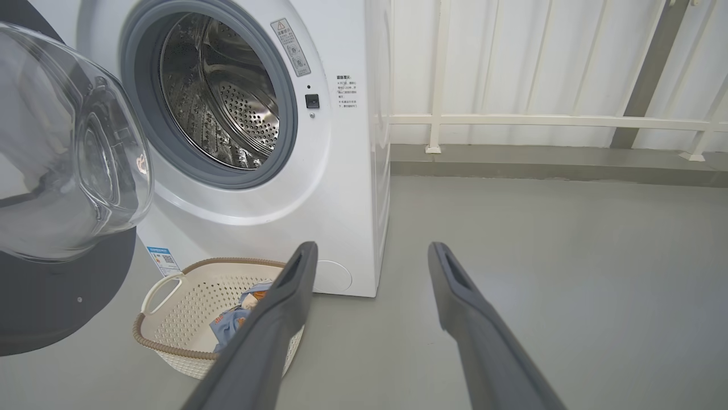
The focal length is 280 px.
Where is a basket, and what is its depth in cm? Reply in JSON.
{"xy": [173, 331], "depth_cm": 54.5}
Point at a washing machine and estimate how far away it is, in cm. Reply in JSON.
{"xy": [253, 76], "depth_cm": 71.5}
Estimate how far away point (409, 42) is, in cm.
112.2
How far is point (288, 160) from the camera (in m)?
0.514
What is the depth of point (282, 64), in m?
0.427
